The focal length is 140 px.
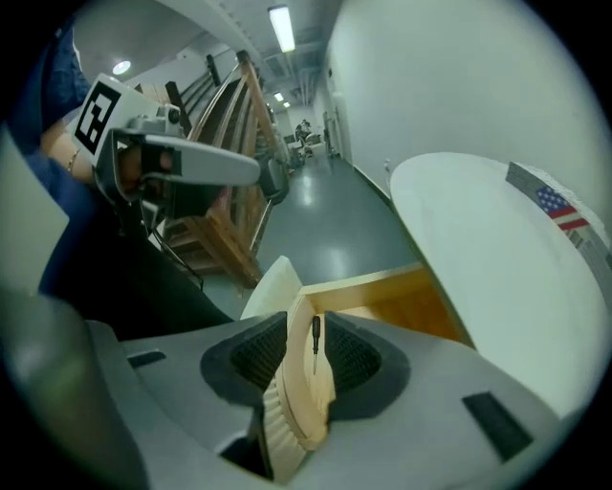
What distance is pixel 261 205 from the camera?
161.6 cm

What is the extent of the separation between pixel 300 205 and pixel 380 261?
1228 millimetres

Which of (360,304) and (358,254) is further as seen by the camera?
(358,254)

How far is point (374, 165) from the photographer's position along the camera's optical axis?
4.778 ft

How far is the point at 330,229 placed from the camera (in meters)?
1.352

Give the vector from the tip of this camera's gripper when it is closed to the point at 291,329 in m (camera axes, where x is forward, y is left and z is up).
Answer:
(0.093, 0.014, -0.080)

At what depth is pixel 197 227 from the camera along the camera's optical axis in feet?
2.157

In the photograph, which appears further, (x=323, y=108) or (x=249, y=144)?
(x=323, y=108)

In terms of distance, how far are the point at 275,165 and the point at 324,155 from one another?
7.847ft

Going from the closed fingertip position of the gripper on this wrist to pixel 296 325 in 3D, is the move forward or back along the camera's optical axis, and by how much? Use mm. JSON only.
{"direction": "forward", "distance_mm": 112}

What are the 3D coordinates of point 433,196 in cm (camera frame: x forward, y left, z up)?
(12.4, -14.1, 5.1)

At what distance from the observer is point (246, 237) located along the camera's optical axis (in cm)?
119.7

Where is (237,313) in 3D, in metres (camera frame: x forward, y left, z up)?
(0.961, 0.505, -0.530)

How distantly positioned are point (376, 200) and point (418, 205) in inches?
61.86

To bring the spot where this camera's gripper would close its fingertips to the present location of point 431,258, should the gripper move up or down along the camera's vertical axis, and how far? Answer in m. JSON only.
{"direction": "up", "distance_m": 0.042}

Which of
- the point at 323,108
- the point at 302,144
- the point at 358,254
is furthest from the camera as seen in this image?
the point at 302,144

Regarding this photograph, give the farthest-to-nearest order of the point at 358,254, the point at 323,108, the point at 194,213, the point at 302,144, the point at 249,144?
the point at 302,144, the point at 323,108, the point at 249,144, the point at 358,254, the point at 194,213

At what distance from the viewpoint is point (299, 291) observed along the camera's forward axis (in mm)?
238

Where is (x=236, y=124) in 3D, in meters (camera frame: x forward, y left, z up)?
(1.001, 0.608, 1.048)

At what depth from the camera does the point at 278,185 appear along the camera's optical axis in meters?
1.874

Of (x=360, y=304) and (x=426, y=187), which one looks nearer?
(x=426, y=187)

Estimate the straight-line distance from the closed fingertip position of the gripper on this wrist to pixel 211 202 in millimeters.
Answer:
137

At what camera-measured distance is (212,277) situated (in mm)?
1270

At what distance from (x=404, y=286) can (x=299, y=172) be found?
3.131 meters

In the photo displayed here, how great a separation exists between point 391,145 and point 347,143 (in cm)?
171.2

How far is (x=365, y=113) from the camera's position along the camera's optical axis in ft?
3.985

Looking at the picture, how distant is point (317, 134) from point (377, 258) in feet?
13.098
